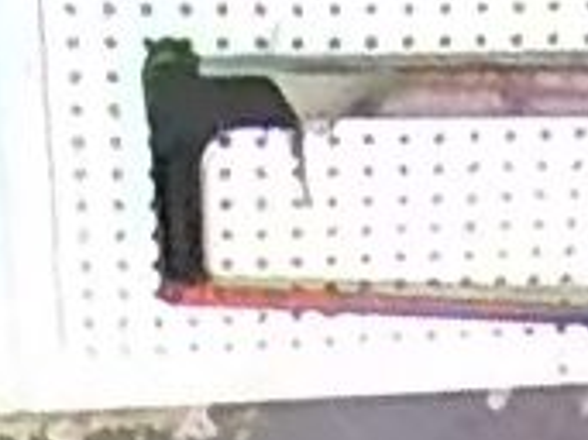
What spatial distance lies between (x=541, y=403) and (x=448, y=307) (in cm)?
12.8

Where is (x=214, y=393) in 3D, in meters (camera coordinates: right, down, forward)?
(-0.039, 0.087, 0.994)

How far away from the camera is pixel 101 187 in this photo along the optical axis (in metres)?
0.89

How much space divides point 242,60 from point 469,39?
102mm

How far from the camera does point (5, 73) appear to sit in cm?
85.1

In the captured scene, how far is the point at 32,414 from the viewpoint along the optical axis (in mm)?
992

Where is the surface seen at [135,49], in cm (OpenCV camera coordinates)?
(-6.8, -7.4, 84.7)

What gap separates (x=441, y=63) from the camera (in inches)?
33.64

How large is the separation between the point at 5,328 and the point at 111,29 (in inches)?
6.76

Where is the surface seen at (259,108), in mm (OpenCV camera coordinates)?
(-15, -49, 862)

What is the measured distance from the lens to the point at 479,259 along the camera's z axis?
933 millimetres

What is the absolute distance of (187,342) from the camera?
944mm

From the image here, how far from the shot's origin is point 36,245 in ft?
2.98

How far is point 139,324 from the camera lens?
0.93 meters

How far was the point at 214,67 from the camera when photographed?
0.85 m
